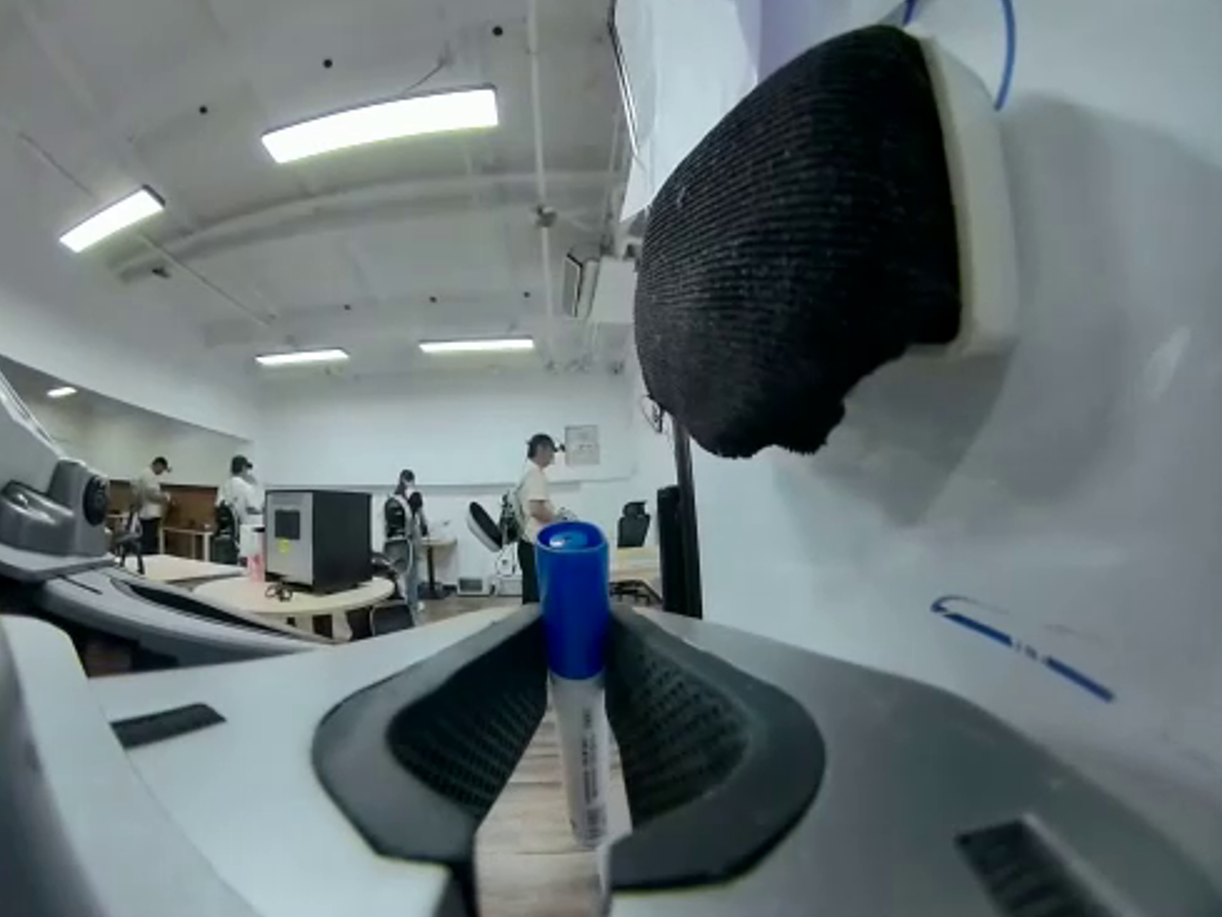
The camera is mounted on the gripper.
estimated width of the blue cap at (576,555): 1.7 cm
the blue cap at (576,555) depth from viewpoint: 9.4 cm
